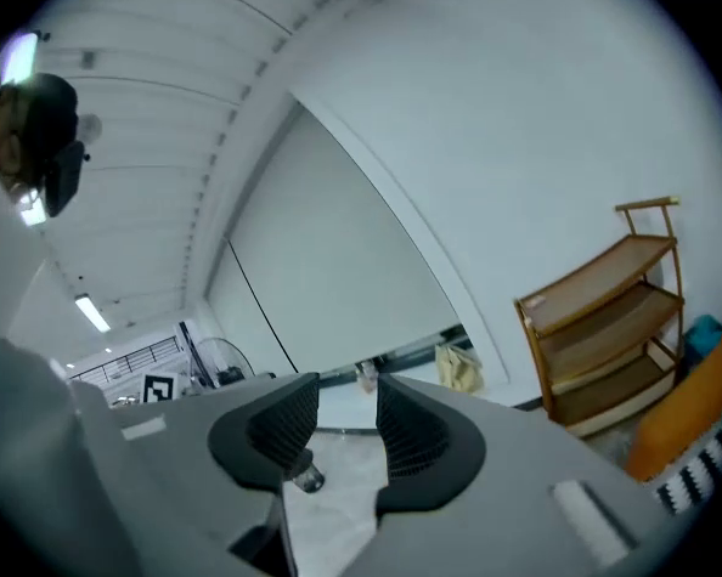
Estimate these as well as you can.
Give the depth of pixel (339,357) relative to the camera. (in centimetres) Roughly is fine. About 150 cm.
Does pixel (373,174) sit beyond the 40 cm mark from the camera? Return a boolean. true
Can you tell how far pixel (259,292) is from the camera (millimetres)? 1867 mm, roughly.
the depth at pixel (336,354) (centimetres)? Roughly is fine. Looks like 151 cm.
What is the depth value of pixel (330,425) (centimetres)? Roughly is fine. The camera is 153 cm from pixel (330,425).
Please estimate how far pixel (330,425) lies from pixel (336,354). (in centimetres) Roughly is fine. ~78 cm
